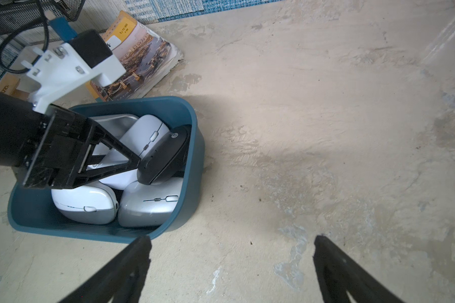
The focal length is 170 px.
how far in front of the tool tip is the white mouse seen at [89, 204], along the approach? 106 millimeters or so.
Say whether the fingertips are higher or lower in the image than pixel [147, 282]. The fingertips are higher in the image.
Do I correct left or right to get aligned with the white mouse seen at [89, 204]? Left.
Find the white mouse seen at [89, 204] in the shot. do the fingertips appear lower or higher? The fingertips are lower in the shot.
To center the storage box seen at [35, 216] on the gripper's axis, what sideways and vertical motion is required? The gripper should go 261 millimeters to the left and 86 millimeters down.
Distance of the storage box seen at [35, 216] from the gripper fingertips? About 292 millimeters from the storage box.
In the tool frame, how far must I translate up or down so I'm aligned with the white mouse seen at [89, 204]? For the arm to point straight at the white mouse seen at [89, 204], its up/down shift in gripper coordinates is 72 millimeters down.
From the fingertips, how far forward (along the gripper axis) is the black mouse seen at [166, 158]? It's 126 millimeters.
